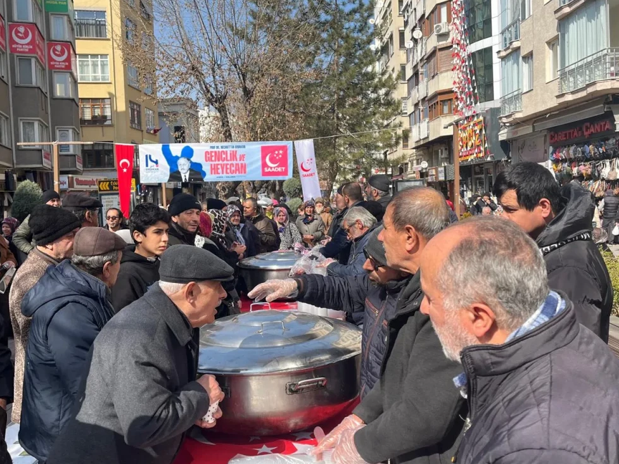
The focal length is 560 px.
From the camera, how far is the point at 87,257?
9.81ft

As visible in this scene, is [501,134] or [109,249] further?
[501,134]

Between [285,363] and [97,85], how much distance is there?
3964 centimetres

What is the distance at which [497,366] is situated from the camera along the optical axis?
49.7 inches

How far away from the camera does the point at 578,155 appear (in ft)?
66.3

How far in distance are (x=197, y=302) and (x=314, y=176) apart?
7854 millimetres

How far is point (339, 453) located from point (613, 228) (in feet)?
55.7

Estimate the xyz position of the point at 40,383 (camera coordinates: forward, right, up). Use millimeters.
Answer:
(2809, -1357, -762)

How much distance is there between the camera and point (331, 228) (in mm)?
8164

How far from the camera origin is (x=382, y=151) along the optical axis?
32.7 meters

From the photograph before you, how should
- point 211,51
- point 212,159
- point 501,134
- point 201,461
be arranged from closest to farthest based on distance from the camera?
point 201,461 → point 212,159 → point 211,51 → point 501,134

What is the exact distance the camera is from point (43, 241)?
3.48 metres

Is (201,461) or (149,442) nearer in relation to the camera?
(149,442)

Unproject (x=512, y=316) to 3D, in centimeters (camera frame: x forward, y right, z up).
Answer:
(130, 46, -19)

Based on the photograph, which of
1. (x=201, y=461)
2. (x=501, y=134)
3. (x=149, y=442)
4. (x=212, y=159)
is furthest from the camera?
(x=501, y=134)

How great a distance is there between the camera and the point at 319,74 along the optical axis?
24553 millimetres

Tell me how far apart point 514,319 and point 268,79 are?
55.7 ft

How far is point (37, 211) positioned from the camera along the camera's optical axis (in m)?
3.53

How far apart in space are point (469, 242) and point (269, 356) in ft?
5.36

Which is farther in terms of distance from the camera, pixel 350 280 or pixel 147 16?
pixel 147 16

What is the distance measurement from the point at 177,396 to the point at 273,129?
18.5 meters

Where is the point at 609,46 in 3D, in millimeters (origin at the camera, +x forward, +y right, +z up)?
(17724, 9464, 5862)

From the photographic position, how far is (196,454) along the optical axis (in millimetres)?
2731
